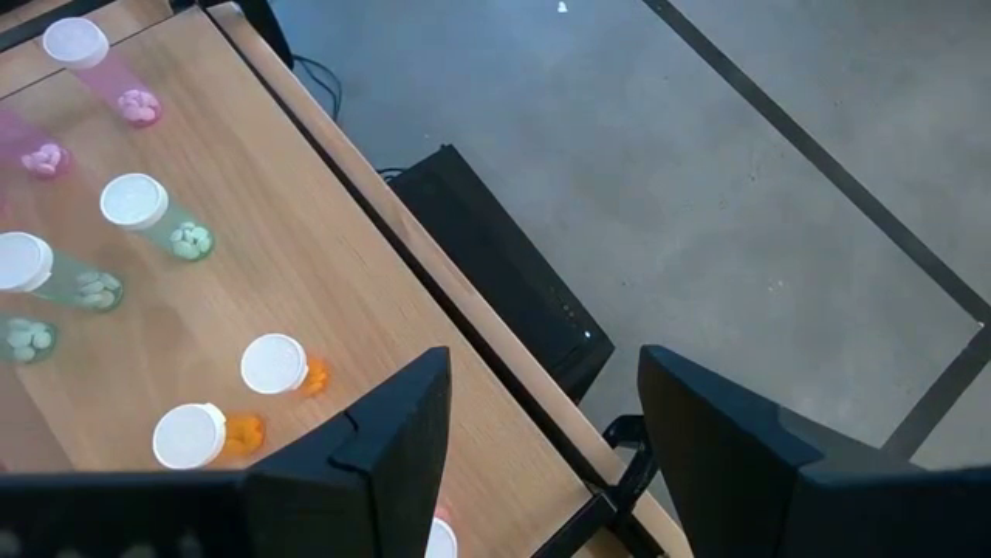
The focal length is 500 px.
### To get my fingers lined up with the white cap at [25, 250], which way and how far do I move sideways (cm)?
22.3 left

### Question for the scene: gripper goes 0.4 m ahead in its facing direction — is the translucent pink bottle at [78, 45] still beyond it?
No

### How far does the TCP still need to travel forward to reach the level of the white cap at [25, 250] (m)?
0.114

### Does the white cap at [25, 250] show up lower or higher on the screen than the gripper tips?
Higher

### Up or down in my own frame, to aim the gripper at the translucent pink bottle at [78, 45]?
up

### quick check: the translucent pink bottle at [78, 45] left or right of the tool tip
left

